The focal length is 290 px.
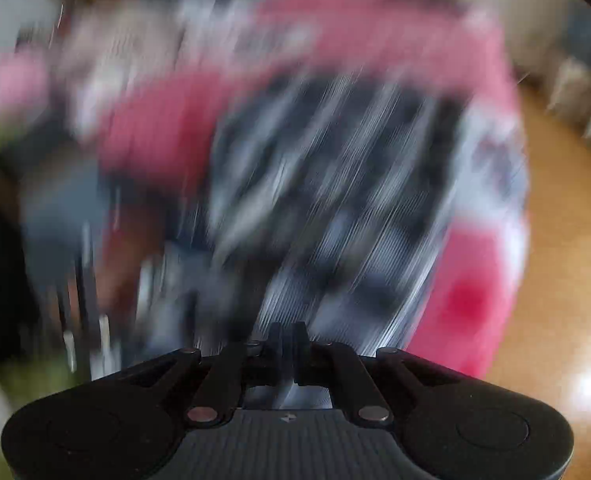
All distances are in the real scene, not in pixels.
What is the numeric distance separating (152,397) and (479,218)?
0.26m

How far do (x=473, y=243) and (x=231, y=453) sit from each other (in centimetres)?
23.7

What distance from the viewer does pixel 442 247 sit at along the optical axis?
0.692ft

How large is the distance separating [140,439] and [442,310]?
212 millimetres

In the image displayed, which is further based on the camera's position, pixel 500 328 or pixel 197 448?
pixel 500 328

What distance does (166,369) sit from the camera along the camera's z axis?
0.08 m

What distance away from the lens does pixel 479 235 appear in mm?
216

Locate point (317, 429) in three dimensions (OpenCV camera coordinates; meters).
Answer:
(0.005, 0.040, 0.053)

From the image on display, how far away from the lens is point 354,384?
7.0 centimetres

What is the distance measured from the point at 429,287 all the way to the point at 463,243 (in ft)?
0.17

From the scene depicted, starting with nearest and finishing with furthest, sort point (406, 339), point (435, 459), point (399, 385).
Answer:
1. point (435, 459)
2. point (399, 385)
3. point (406, 339)

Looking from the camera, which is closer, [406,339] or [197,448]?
[197,448]

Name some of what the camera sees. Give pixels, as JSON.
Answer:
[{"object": "plaid garment", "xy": [330, 186]}]

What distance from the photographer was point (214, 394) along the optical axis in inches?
2.50

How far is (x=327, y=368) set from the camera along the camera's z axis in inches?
3.59

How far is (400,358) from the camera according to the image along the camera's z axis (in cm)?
8.5

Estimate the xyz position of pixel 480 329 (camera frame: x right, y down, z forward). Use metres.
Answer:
(0.151, 0.070, 0.196)

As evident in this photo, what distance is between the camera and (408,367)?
3.15 inches
